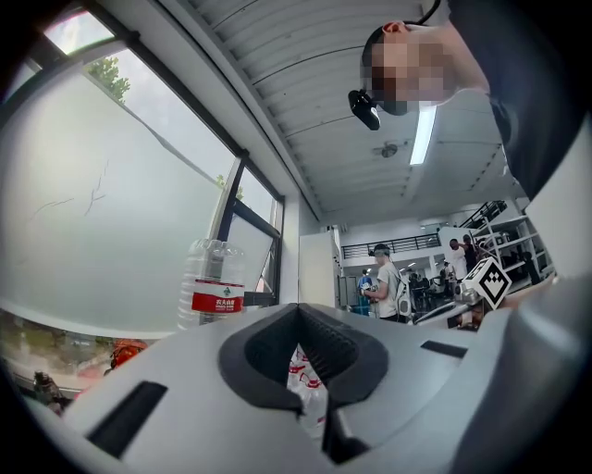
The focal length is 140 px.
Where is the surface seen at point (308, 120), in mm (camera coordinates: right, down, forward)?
(142, -1323, 1318)

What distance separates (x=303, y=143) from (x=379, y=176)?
4.400 ft

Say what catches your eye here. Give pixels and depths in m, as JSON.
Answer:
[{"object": "bottle", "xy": [212, 283], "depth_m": 0.399}]

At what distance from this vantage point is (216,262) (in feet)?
1.41

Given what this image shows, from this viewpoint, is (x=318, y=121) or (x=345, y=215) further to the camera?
(x=345, y=215)

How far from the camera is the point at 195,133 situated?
87.5cm

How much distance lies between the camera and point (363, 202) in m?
2.64

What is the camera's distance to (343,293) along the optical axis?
1.81m

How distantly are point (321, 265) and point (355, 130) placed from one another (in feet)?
5.47

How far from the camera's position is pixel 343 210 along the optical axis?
2959 millimetres

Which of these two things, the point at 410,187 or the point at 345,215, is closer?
the point at 410,187

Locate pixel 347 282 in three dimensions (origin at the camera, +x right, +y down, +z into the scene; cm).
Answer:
(73.0, 65.7, 186.6)

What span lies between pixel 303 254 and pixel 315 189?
1.31 meters

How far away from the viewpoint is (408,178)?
6.250 ft

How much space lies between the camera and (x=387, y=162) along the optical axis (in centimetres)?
171.7

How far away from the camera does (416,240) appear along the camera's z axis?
18.045 ft

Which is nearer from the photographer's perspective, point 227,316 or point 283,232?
point 227,316

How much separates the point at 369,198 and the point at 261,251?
226.6 cm
